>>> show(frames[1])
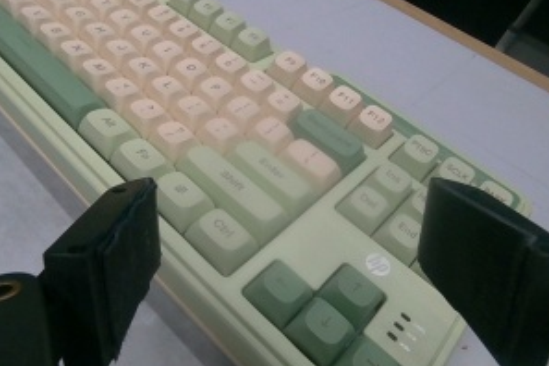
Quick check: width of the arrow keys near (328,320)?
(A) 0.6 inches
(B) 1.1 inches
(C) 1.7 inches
A
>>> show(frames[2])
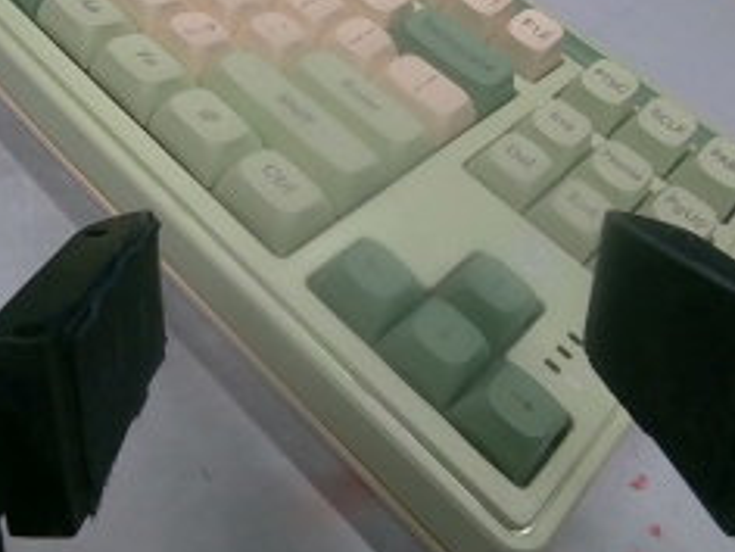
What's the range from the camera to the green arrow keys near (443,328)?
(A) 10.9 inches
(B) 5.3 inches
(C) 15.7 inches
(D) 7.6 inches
B
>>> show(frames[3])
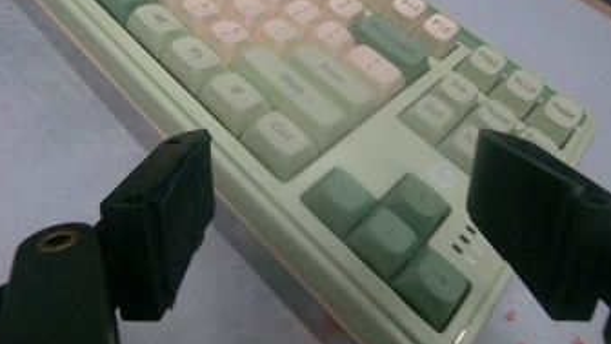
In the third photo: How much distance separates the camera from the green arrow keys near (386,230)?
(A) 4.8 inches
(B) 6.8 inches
A
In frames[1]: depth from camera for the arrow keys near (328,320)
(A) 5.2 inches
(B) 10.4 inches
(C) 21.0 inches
A
